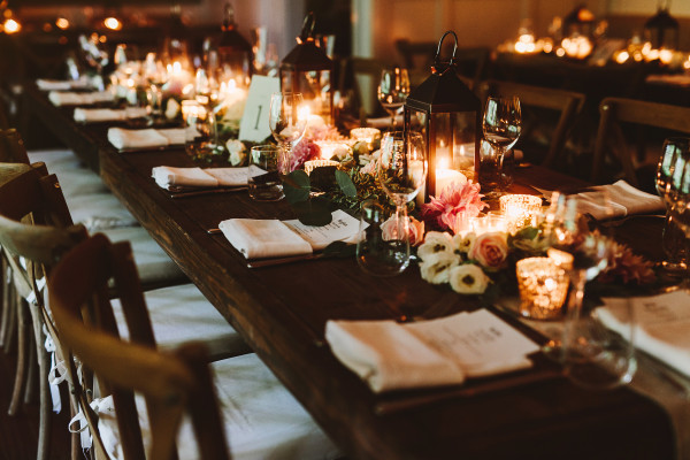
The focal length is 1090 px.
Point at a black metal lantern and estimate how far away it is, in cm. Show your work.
Location: (445, 123)
Opposite edges: (443, 35), (450, 183)
Size in the image = sqrt((450 - 443)**2 + (183 - 35)**2) = 148 px
Actual size ~ 26.5 cm
Distance = focal length * actual size / size in the image = 1090 * 26.5 / 148 = 195.2 cm
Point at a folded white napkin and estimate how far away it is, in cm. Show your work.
Location: (429, 349)
Opposite edges: (332, 351), (537, 349)
Size in the image = sqrt((537 - 332)**2 + (351 - 349)**2) = 205 px
Actual size ~ 26.4 cm
Distance = focal length * actual size / size in the image = 1090 * 26.4 / 205 = 140.4 cm
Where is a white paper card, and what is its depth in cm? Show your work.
Location: (476, 342)
Opposite edges: (405, 326), (537, 350)
Size in the image = sqrt((537 - 405)**2 + (350 - 326)**2) = 134 px
Actual size ~ 17.8 cm
Distance = focal length * actual size / size in the image = 1090 * 17.8 / 134 = 144.8 cm
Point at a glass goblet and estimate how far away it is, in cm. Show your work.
Location: (499, 143)
Opposite edges: (491, 197), (505, 98)
Size in the image = sqrt((505 - 491)**2 + (197 - 98)**2) = 100 px
Actual size ~ 18.7 cm
Distance = focal length * actual size / size in the image = 1090 * 18.7 / 100 = 203.8 cm
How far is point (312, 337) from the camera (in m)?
1.472
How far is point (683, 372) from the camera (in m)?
1.385
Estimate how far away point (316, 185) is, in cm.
205.8
